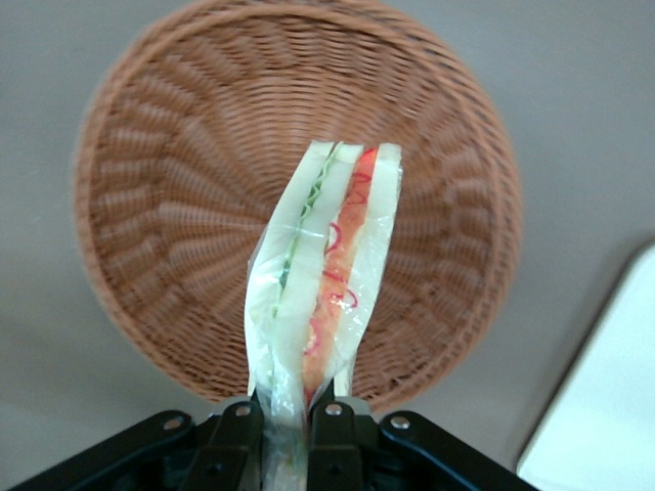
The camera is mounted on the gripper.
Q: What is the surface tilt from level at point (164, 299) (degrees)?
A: 60 deg
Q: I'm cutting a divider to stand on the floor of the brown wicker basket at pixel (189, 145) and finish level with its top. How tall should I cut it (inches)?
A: 1.9 inches
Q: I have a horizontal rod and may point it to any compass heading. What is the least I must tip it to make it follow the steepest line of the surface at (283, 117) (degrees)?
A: 5 deg
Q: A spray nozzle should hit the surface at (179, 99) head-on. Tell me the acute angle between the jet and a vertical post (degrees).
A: 59 deg
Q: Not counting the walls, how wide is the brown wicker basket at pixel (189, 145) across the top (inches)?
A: 10.6 inches
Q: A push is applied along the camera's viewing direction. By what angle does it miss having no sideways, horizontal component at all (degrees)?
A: 18 deg
